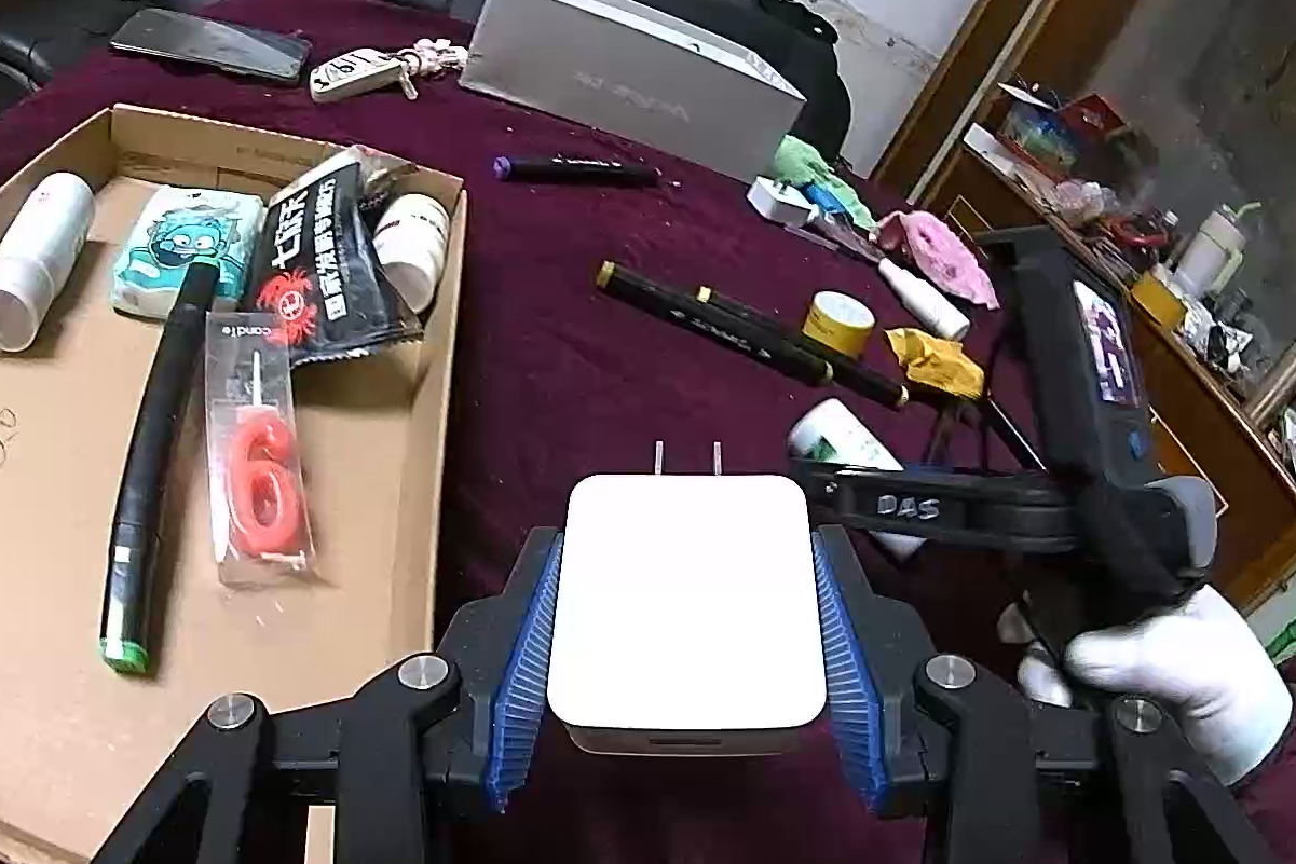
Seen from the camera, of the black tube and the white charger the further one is the black tube.
